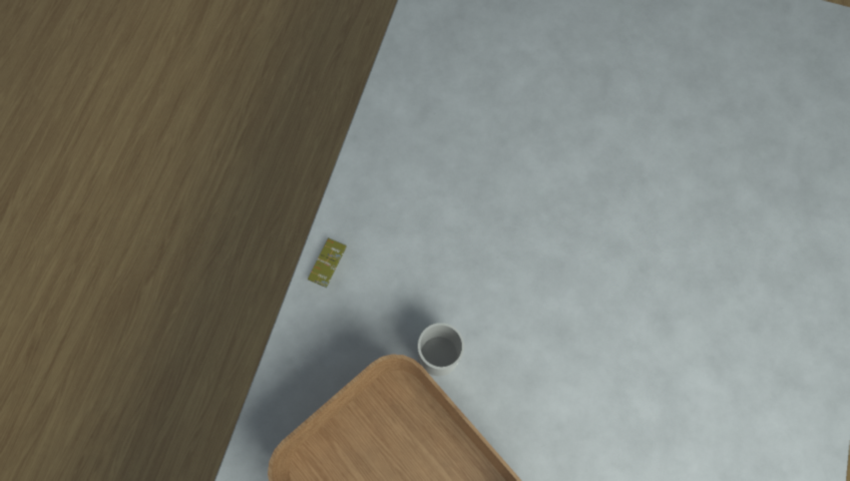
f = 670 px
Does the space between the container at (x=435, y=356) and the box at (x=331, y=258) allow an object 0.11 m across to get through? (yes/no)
yes
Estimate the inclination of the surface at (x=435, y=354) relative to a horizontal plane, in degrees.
0
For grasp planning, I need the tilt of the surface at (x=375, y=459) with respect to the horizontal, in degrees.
0
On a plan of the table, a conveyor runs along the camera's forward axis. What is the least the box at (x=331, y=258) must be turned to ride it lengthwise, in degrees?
20
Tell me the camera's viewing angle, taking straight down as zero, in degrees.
18
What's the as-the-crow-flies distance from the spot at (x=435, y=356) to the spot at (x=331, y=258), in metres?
0.24
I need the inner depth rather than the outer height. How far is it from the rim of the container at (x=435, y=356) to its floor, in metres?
0.09
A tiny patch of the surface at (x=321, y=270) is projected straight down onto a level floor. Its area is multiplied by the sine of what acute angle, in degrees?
90
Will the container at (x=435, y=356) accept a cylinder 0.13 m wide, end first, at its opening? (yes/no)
no
